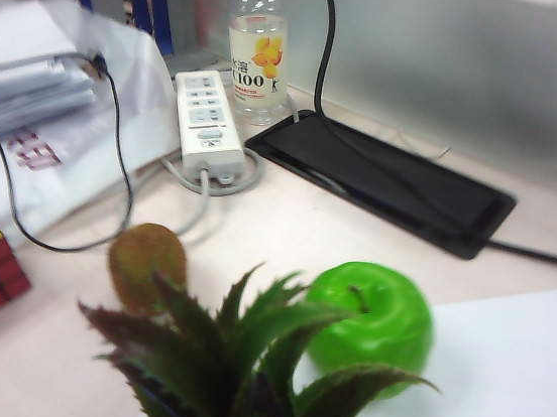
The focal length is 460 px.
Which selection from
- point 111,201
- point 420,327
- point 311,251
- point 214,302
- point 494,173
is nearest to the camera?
point 420,327

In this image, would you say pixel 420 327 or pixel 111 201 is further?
pixel 111 201

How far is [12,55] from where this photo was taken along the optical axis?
477mm

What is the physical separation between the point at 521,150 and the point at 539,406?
0.27 m

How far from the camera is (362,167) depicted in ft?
1.55

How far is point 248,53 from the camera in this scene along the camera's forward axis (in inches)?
19.21

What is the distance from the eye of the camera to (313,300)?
10.80 inches

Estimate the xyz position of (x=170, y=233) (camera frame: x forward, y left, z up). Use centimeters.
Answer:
(34.0, 8.1, -1.8)

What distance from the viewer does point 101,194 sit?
43.0 cm

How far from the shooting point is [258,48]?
0.48 metres

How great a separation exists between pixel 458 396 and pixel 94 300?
26.4 centimetres

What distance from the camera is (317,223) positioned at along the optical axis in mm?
416

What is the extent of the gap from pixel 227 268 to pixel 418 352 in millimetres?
170

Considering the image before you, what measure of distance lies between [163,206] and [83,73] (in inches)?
6.89

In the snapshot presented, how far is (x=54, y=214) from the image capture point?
1.301ft

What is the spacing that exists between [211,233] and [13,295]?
6.23 inches

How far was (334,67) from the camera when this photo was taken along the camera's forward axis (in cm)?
56.3

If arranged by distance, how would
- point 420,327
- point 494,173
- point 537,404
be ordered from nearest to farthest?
point 420,327
point 537,404
point 494,173

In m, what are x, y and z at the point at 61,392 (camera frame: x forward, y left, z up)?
(0.296, 0.139, -0.118)

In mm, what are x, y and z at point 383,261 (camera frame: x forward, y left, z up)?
(381, -87, -44)

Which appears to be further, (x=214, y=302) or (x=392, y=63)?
(x=392, y=63)

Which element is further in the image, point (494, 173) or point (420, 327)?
point (494, 173)

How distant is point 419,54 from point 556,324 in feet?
0.96
